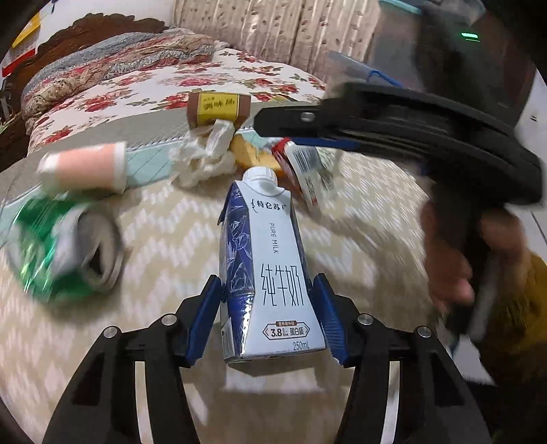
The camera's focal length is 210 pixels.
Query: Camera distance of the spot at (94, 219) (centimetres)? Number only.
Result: 9.9
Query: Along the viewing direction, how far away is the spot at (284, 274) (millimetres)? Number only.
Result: 108
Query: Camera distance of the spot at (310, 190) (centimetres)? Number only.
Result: 21.3
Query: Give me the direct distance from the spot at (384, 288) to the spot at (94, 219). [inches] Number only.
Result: 9.7
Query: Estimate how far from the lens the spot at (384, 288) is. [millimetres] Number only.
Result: 179
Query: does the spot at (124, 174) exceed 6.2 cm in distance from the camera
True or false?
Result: True.
